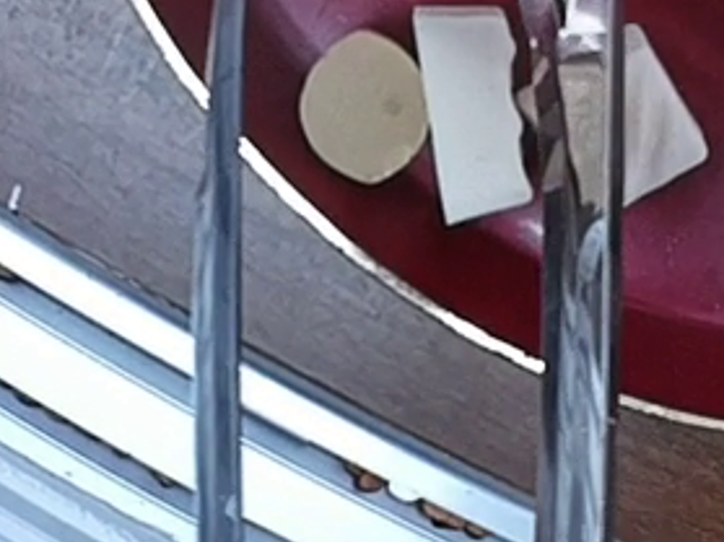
### I'm checking: the spot at pixel [247, 200] further than 40 cm from the camera? Yes or no?
no

### Estimate the camera's range to the spot at pixel [343, 538]. Report lengths in cm.
20.6

### Is the spot at pixel [338, 45] nearer to the camera than the spot at pixel [291, 286], or the other way round?
spot at pixel [338, 45]

### Compute the depth of the spot at pixel [678, 444] in camera coordinates. Report lengths in cm.
18.6

### What is the depth value of the spot at pixel [42, 359], in cm?
20.0

### Determine whether the spot at pixel [141, 177] is positioned at a distance of less than 30 cm from the camera. Yes or no?
yes

